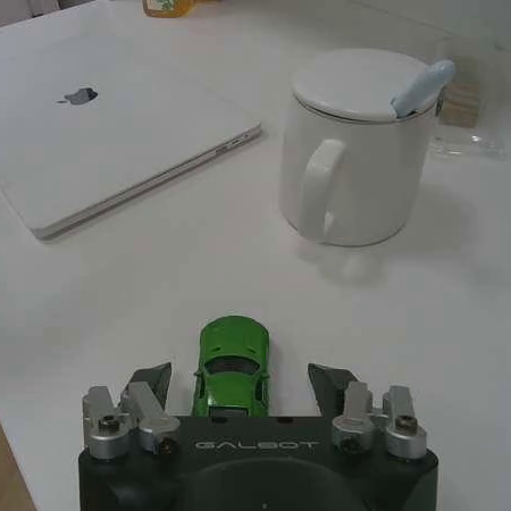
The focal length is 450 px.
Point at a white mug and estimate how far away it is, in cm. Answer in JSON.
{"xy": [352, 149], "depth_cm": 24.4}
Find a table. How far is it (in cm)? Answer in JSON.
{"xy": [452, 342], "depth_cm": 24.8}
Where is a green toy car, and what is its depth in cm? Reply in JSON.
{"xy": [233, 363], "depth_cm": 22.6}
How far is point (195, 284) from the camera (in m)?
0.285
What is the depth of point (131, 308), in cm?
27.5
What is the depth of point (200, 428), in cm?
13.7
